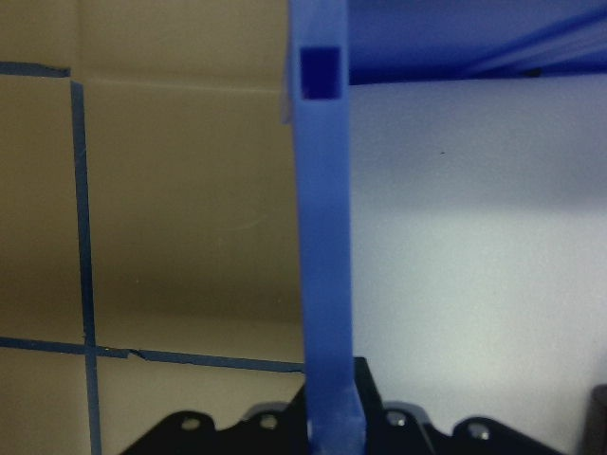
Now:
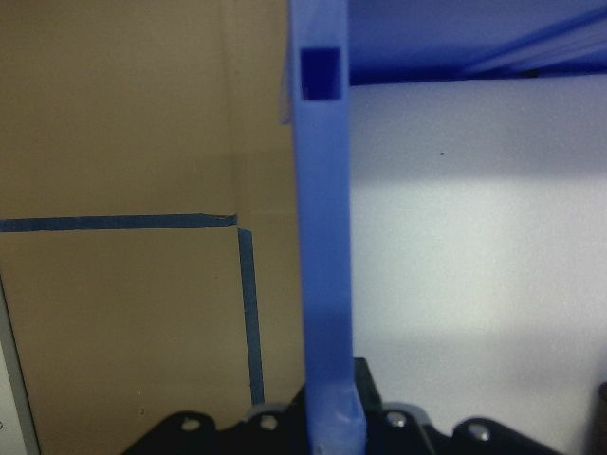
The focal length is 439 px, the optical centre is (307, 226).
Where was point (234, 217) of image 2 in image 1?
[68, 69]
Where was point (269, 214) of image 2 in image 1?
[100, 70]
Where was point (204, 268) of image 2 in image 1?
[40, 117]
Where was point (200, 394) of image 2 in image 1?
[32, 242]
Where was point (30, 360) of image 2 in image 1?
out of view
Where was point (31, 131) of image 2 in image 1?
out of view
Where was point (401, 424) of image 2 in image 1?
on the gripper
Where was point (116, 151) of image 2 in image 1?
out of view
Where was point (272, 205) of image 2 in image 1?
[103, 61]
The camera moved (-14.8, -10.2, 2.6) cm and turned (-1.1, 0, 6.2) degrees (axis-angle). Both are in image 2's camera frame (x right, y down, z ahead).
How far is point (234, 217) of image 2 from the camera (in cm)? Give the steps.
Same point in image 1: (68, 69)
Lens distortion: small
Corrected for the turn = (68, 69) rotated by (1.1, 0, -6.2) degrees = (50, 86)
Parallax in x = 50 - 234 = -184 px
Pixels from centre = 50 - 307 = -257 px
Depth = (focal length * move right - pixels from centre * move ahead) / parallax = (439 * (-14.8) - (-257) * 2.6) / (-184) = (-6497.2 - (-668.2)) / (-184) = -5829 / (-184) = 31.7 cm
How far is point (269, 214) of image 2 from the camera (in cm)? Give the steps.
Same point in image 1: (100, 70)
Lens distortion: small
Corrected for the turn = (100, 70) rotated by (1.1, 0, -6.2) degrees = (82, 84)
Parallax in x = 82 - 269 = -187 px
Pixels from centre = 82 - 307 = -225 px
Depth = (focal length * move right - pixels from centre * move ahead) / parallax = (439 * (-14.8) - (-225) * 2.6) / (-187) = (-6497.2 - (-585)) / (-187) = -5912.2 / (-187) = 31.6 cm
